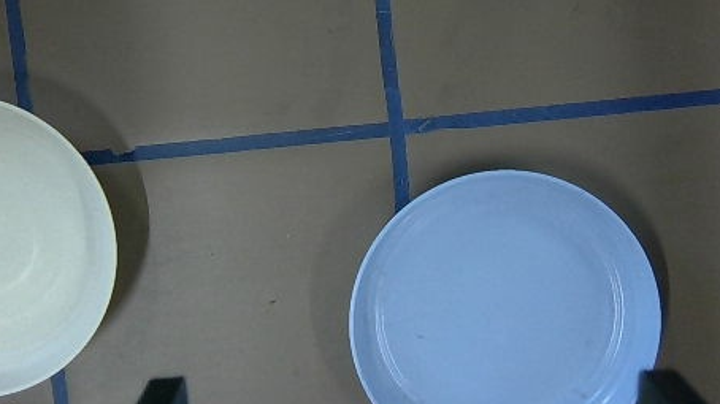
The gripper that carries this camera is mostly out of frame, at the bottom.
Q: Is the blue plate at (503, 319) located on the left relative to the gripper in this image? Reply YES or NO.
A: NO
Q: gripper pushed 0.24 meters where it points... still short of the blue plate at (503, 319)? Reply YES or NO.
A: YES
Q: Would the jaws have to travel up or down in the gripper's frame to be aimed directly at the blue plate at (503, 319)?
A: down
